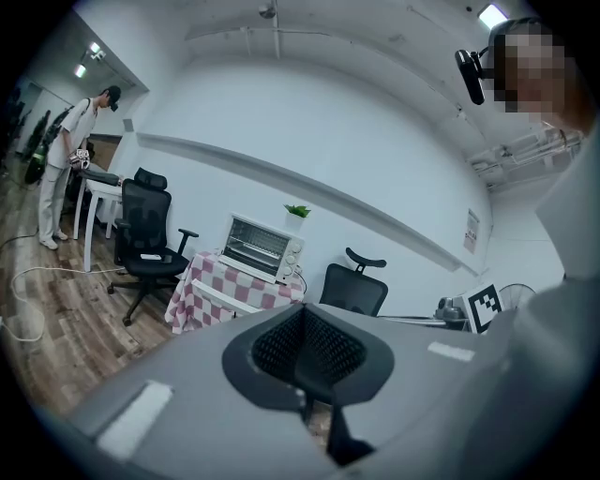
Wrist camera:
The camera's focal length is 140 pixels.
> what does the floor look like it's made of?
wood or wood-look planks
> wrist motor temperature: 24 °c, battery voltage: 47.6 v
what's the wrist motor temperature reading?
the wrist motor temperature is 24 °c.
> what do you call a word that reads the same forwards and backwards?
a palindrome
> What's the additional depth of the small green plant at column 297, row 211 compared with the spot at pixel column 289, row 355?
2 ft
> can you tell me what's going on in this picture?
it's a fisheye view of a white-walled room with black office chairs, a toaster oven on a checkered cloth, a person in light clothes standing by a white table on the left, and another person close up on the right with their face blurred out.
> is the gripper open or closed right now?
can't tell for sure from this view
> Determine whether the spot at pixel column 335, row 222 is positioned at a distance of less than 6.4 ft from the camera.
yes
